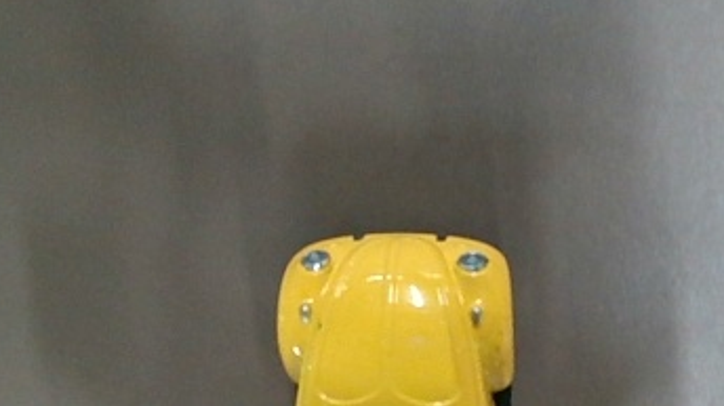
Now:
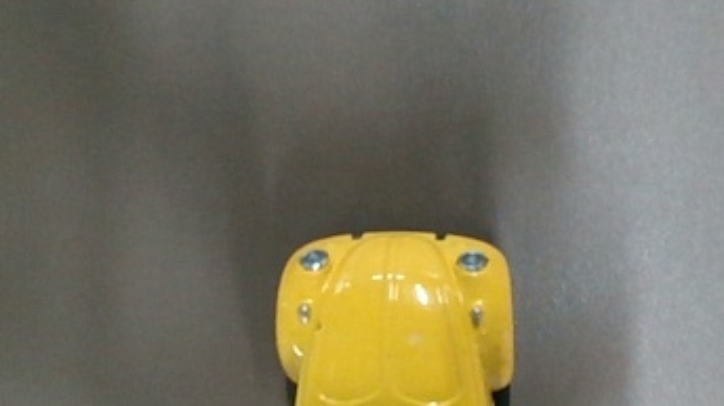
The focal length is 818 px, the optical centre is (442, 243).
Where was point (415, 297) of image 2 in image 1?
moved
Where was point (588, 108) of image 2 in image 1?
out of view
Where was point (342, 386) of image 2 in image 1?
moved
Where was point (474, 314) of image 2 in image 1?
moved
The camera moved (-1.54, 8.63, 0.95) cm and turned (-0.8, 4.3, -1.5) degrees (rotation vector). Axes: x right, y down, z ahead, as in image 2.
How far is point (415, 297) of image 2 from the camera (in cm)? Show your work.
In image 1: it moved, so can't triangulate
Depth by eye ≈ 14.8 cm
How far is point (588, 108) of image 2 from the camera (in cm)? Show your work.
In image 1: out of view, so can't triangulate
Depth by eye ≈ 16.6 cm
